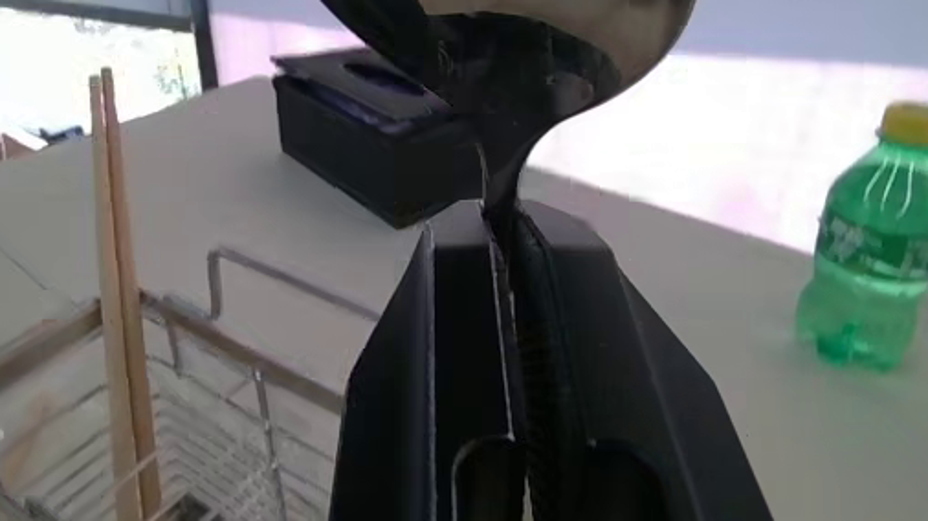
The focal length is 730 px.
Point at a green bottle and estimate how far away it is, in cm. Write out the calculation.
Location: (890, 217)
Opposite edges: (839, 364), (926, 105)
Span in the image = sqrt((926 - 839)**2 + (364 - 105)**2) = 273 px
Actual span ~ 16.2 cm
Distance from the camera = focal length * actual span / span in the image = 730 * 16.2 / 273 = 43.3 cm
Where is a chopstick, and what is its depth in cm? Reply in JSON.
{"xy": [127, 272], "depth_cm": 24.7}
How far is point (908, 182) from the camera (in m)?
0.394
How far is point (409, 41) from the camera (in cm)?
10.6
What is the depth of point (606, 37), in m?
0.099
